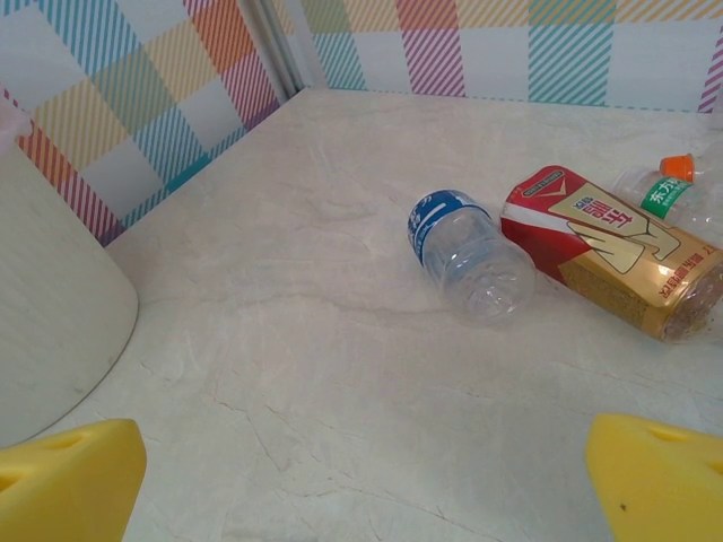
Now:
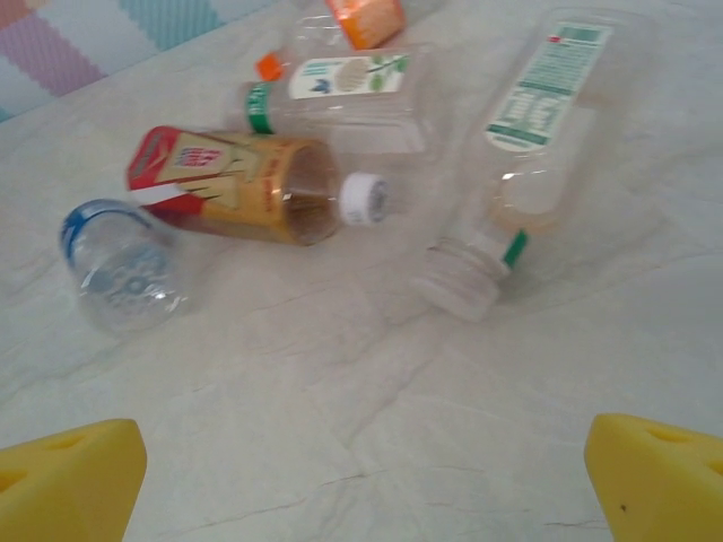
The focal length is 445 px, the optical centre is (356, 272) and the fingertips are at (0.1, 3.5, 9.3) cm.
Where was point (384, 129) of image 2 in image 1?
out of view
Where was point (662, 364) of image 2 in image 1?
out of view
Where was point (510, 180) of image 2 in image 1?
out of view
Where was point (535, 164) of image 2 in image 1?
out of view
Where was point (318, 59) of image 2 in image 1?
out of view
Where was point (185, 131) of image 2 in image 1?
[592, 184]
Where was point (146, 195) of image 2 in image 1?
[523, 214]
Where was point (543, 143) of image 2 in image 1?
out of view
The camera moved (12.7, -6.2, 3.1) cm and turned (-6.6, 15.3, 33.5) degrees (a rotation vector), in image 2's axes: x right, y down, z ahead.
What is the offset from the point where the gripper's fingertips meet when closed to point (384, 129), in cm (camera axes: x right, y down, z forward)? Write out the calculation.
Same point in image 1: out of view, so can't triangulate
Depth ≈ 26.1 cm
Right of the camera = (x − centre x) × depth ÷ focal length = (384 − 356) × 26.1 ÷ 445 = 1.6 cm
Down from the camera = (y − centre y) × depth ÷ focal length = (129 − 272) × 26.1 ÷ 445 = -8.4 cm
From the fingertips = (right, down, depth) − fingertips = (1.6, -8.4, 26.1) − (0.1, 3.5, 9.3) = (1.5, -11.9, 16.8) cm
Between the fingers? no
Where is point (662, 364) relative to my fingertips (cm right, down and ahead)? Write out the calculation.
Same point in image 1: out of view, so can't triangulate
Depth ≈ 19.8 cm
Right of the camera ≈ 13.8 cm
Down from the camera ≈ 4.1 cm
From the fingertips = (right, down, depth) − fingertips = (13.8, 4.1, 19.8) − (0.1, 3.5, 9.3) = (13.7, 0.6, 10.5) cm
Between the fingers? no
